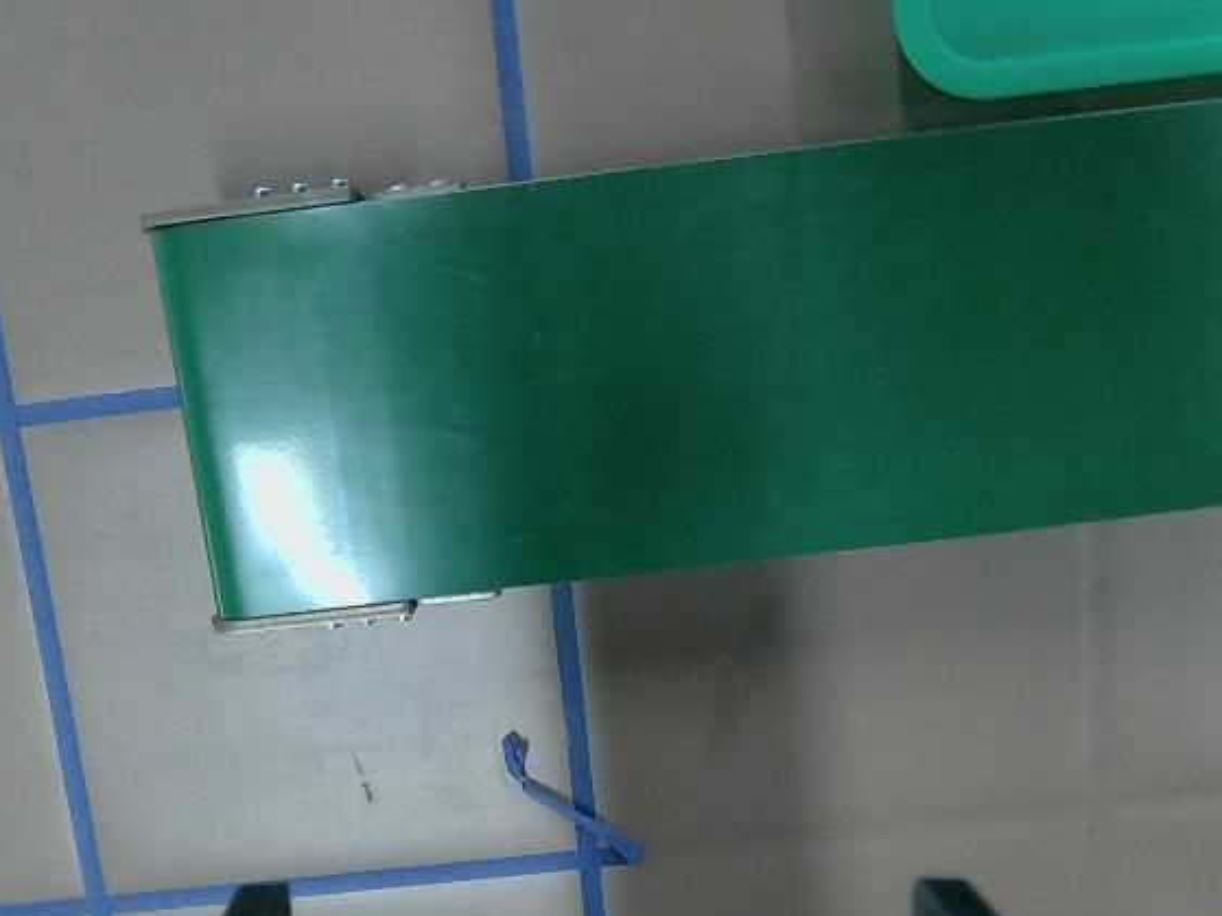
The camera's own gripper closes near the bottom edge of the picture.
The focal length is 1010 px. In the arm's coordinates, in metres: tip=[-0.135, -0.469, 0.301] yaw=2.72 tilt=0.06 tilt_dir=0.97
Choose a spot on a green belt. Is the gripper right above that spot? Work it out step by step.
Green belt: at (923, 337)
Going straight down, the gripper lands at: (567, 579)
Offset right in the image ≈ 0.130 m
Offset up in the image ≈ 0.090 m
Image right, in the arm's axes = (cos(yaw), sin(yaw)) = (cos(2.72), sin(2.72)) = (-0.912, 0.409)
Image up, in the arm's axes = (-sin(yaw), cos(yaw)) = (-0.409, -0.912)
Move = offset right * image right + offset up * image up = 0.130 * (-0.912, 0.409) + 0.090 * (-0.409, -0.912) = (-0.155, -0.029) m
Target = tip + move = (-0.135, -0.469) + (-0.155, -0.029) = (-0.290, -0.498) m
Length of the move = sqrt((-0.155)^2 + (-0.029)^2) = 0.158 m
Lined up (within 0.02 m)? 0.158 >= 0.02, so no
